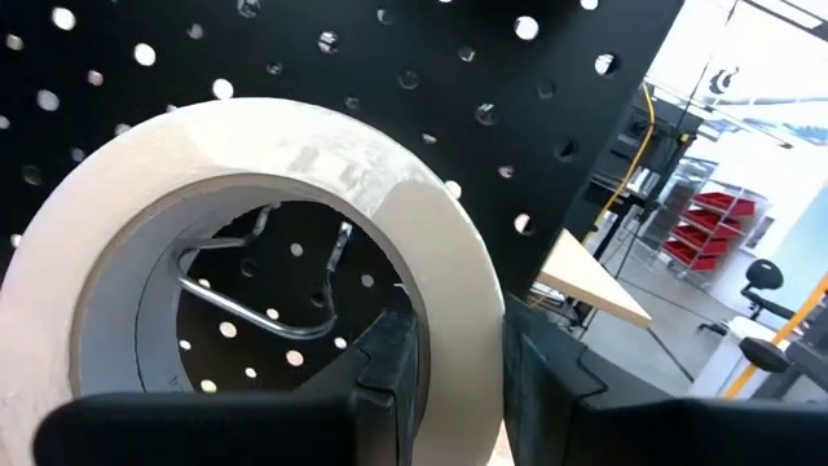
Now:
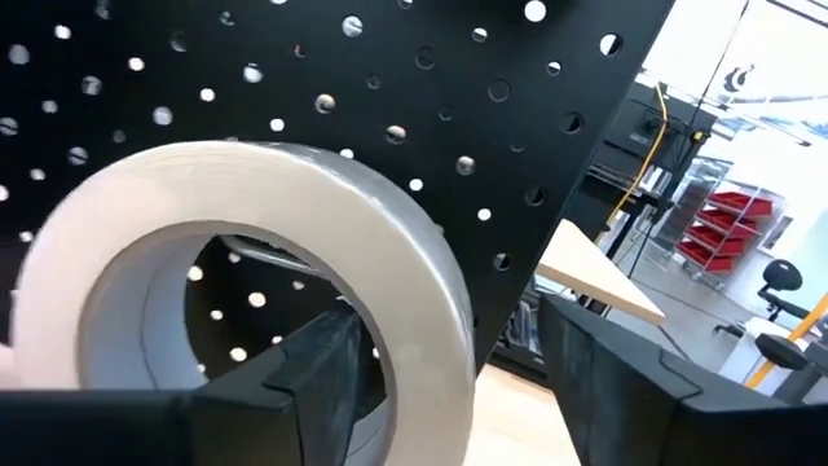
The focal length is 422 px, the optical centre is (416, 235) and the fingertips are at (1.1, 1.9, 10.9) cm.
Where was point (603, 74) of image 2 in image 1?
[599, 95]
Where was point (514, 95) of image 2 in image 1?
[504, 117]
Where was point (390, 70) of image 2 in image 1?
[371, 89]
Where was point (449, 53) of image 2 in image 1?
[435, 72]
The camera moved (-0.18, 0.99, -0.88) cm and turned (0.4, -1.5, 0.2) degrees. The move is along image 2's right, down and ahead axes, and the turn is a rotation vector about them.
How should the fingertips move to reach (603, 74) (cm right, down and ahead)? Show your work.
Same point in image 1: (599, 95)
Lens distortion: small
Without the rotation = (599, 95) rotated by (-0.4, 1.5, -0.2) degrees = (611, 96)
Shift in y = 96 − 74 = 22 px
Pixels from centre = 96 − 235 = -139 px
Depth = (focal length × move down − pixels from centre × move ahead) / shift = (422 × 0.99 − (-139) × (-0.88)) / 22 = (417.78 − 122.32) / 22 = 295.46 / 22 = 13.4 cm
Right of the camera = (x − centre x) × depth / focal length = (603 − 416) × 13.4 / 422 = 5.9 cm
Down from the camera = (y − centre y) × depth / focal length = (74 − 235) × 13.4 / 422 = -5.1 cm
From the fingertips = (right, down, depth) − fingertips = (5.9, -5.1, 13.4) − (1.1, 1.9, 10.9) = (4.8, -7.0, 2.5) cm
Would closing now pinch that exact spot? no
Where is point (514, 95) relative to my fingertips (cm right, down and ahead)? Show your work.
Same point in image 1: (504, 117)
Lens distortion: small
Without the rotation = (504, 117) rotated by (-0.4, 1.5, -0.2) degrees = (515, 119)
Shift in y = 119 − 95 = 24 px
Pixels from centre = 119 − 235 = -116 px
Depth = (focal length × move down − pixels from centre × move ahead) / shift = (422 × 0.99 − (-116) × (-0.88)) / 24 = (417.78 − 102.08) / 24 = 315.7 / 24 = 13.2 cm
Right of the camera = (x − centre x) × depth / focal length = (514 − 416) × 13.2 / 422 = 3.1 cm
Down from the camera = (y − centre y) × depth / focal length = (95 − 235) × 13.2 / 422 = -4.4 cm
From the fingertips = (right, down, depth) − fingertips = (3.1, -4.4, 13.2) − (1.1, 1.9, 10.9) = (2.0, -6.3, 2.3) cm
Would closing now pinch that exact spot? no
